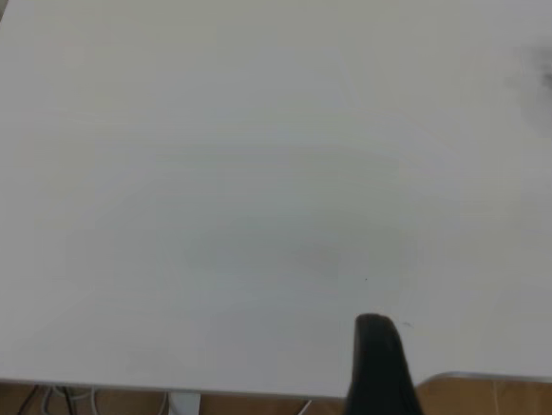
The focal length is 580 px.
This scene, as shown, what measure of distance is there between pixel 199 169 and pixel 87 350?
18.4 centimetres

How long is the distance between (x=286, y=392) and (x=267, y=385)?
1.6 cm

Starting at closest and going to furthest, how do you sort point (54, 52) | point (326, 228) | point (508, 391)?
point (326, 228), point (54, 52), point (508, 391)

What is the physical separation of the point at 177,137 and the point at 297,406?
90.2 centimetres

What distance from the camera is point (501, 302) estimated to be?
47.8 cm

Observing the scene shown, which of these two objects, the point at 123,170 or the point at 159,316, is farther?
the point at 123,170

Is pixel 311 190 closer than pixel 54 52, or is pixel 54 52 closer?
pixel 311 190

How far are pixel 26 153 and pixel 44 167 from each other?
25 millimetres

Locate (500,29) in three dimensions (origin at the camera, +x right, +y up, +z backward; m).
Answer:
(0.232, 0.185, -0.610)

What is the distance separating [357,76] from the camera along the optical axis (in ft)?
1.92

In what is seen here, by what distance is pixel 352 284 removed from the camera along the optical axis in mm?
487

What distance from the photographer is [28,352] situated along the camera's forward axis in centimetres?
46.5

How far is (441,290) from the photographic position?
48.3cm

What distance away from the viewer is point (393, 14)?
0.62m

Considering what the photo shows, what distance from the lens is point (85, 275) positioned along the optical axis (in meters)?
0.49

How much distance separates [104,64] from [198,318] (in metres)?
0.28

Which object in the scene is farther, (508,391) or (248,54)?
(508,391)

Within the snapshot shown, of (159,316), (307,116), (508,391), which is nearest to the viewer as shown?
(159,316)

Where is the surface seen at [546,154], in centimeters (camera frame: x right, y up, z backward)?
(25.1, 4.9, -54.2)

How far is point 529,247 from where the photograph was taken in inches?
19.69

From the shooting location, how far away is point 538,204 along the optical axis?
0.52 metres

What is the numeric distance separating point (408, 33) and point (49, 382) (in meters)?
0.47

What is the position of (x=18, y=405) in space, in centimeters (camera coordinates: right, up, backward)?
(-56.7, -43.8, -129.5)
